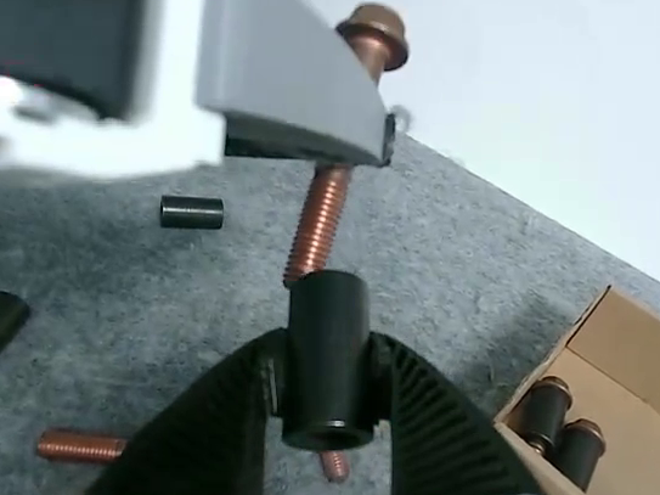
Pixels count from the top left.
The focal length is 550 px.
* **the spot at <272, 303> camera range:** 29.0 cm
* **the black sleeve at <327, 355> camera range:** 11.2 cm
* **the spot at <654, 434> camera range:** 28.9 cm
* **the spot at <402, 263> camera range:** 34.9 cm
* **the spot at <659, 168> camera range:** 39.5 cm
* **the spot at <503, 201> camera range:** 45.5 cm
